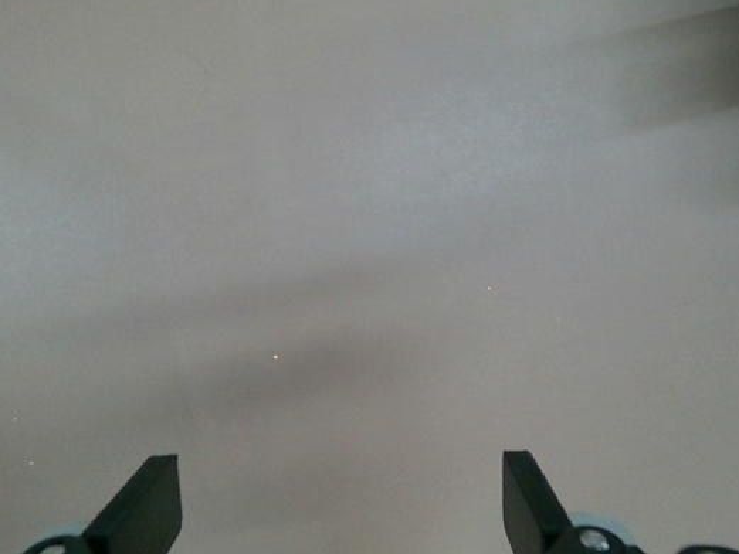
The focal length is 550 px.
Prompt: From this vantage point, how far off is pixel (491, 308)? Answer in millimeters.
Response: about 595 millimeters

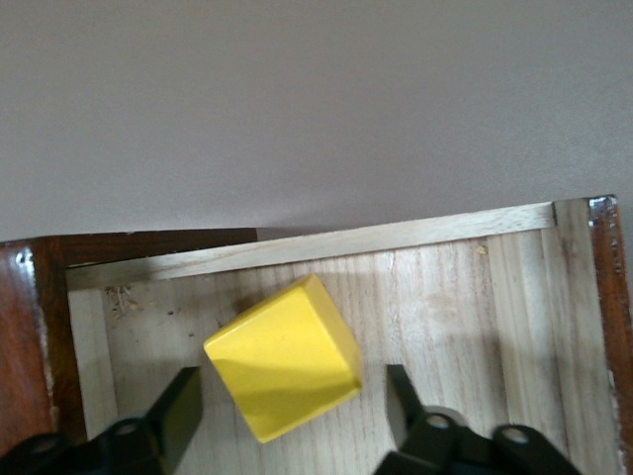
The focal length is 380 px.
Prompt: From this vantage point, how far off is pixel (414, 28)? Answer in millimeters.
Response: about 291 millimeters

